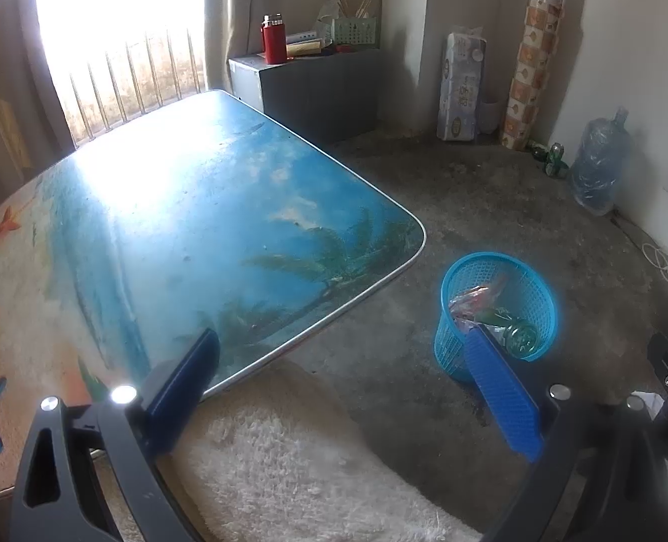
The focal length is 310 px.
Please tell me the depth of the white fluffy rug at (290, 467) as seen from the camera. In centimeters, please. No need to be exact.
16 cm

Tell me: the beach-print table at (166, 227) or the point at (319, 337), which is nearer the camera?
the beach-print table at (166, 227)

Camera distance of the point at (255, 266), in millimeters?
244 mm

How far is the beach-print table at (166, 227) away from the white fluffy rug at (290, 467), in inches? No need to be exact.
10 in

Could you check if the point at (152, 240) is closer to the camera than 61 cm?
yes

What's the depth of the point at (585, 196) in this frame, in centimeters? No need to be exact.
100 cm

